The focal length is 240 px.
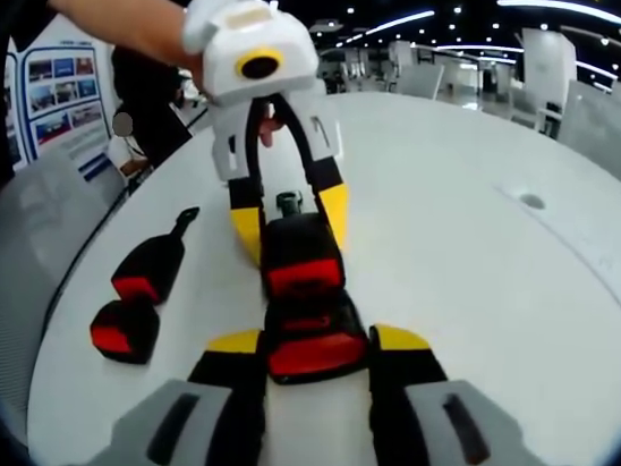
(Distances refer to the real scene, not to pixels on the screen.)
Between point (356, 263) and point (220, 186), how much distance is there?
24.9cm

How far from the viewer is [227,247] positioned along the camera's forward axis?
211mm

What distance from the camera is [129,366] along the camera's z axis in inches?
4.41

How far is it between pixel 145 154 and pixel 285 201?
129.0 cm

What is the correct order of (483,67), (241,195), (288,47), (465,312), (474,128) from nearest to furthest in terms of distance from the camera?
1. (288,47)
2. (465,312)
3. (241,195)
4. (474,128)
5. (483,67)

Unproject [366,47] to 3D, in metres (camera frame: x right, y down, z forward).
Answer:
(1.438, -4.706, 4.603)

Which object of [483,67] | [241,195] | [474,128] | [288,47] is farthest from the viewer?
[483,67]

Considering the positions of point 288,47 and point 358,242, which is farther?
point 358,242

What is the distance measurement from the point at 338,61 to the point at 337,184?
21.684 ft

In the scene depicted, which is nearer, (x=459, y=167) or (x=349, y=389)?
(x=349, y=389)

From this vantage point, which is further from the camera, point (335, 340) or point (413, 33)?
point (413, 33)

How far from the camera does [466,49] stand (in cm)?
352.6

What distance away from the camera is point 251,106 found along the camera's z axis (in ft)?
0.495

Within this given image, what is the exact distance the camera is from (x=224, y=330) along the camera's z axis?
139 millimetres

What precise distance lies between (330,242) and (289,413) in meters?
0.104

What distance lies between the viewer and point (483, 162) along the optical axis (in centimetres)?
29.6

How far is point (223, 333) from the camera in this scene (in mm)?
137

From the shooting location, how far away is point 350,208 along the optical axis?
0.777 ft

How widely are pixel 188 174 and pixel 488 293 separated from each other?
0.495 metres

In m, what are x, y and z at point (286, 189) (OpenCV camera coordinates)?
(-0.030, -0.053, 0.288)

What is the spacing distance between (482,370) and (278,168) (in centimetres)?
34.9

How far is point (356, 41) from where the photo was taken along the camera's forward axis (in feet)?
14.967

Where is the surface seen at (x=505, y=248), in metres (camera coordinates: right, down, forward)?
(0.168, 0.015, 0.155)
